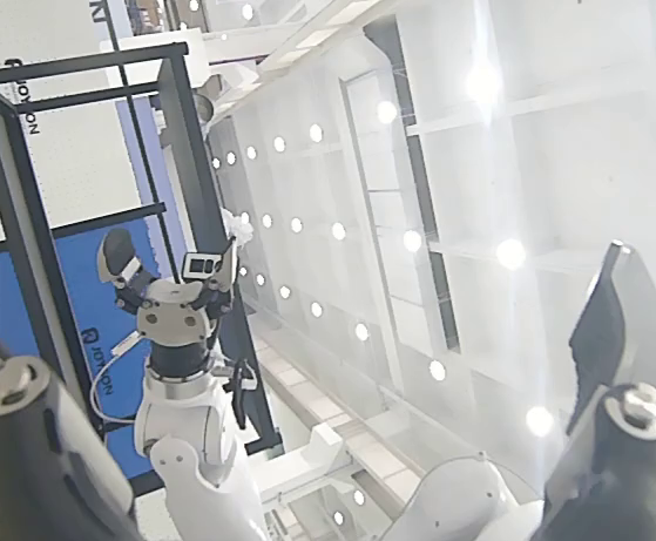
### Depth estimate for point (x=101, y=210), please. [feet]
10.0 feet

### Given point (x=222, y=467) and point (x=302, y=173), return the one farther from the camera.
point (x=302, y=173)

### Give the range difference of point (x=351, y=285) relative to point (x=47, y=4). [feet]
12.9 feet

### Which one is closer to the lens, point (x=650, y=316) or point (x=437, y=89), in this image?
point (x=650, y=316)

